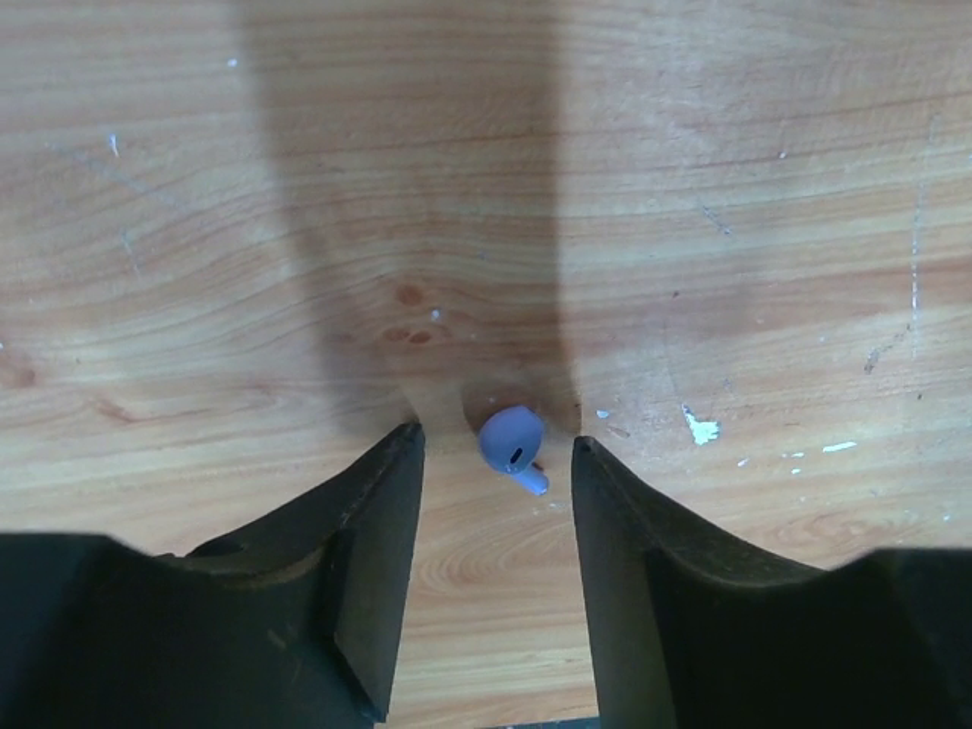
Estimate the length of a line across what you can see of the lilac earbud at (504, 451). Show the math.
Real size ≈ 1.4 cm
Opposite edges: (481, 454), (539, 449)
Size in the image = √((539 − 481)² + (454 − 449)²) = 58 px
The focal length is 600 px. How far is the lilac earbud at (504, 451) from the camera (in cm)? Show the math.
Depth = focal length × real size ÷ size in the image = 600 × 1.4 ÷ 58 = 14.5 cm
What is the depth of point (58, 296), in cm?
11.6
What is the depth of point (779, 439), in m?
0.159
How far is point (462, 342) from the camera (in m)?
0.130
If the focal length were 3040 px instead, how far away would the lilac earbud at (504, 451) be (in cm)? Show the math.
Depth = focal length × real size ÷ size in the image = 3040 × 1.4 ÷ 58 = 73.4 cm
